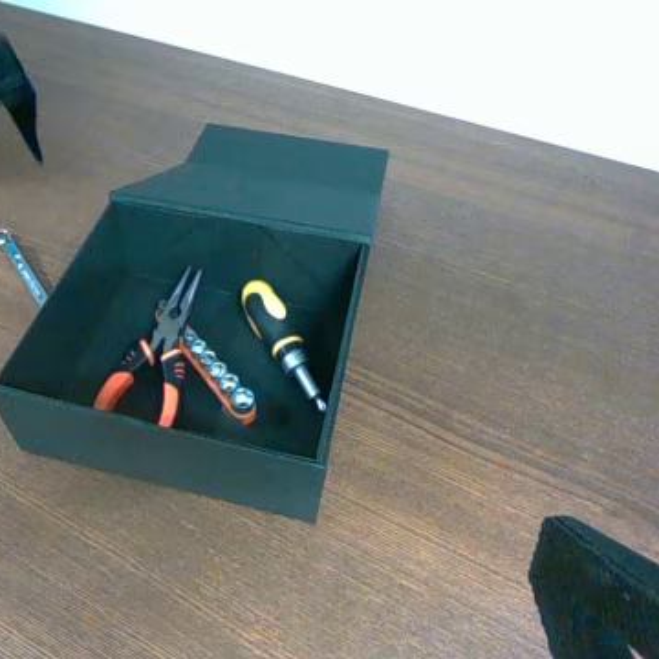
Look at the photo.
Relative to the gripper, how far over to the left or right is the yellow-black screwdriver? Right 1.2 centimetres.
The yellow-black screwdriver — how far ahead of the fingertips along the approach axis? 34.5 centimetres.
